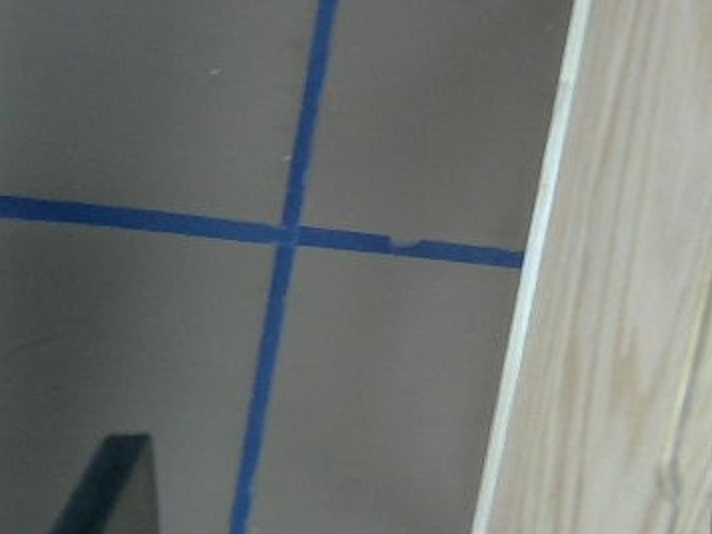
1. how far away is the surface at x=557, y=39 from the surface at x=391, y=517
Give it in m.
Roughly 0.269 m.
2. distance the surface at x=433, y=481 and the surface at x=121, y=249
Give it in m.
Roughly 0.210 m.
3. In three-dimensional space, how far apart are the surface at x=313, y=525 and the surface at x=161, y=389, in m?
Roughly 0.112 m.
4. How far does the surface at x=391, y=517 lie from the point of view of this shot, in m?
Roughly 0.510 m.
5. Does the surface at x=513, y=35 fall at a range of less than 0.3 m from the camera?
Nope.
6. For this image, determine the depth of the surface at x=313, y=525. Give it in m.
Roughly 0.498 m.
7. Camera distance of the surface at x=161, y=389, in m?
Roughly 0.459 m.
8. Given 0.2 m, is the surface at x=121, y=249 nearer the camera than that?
Nope.
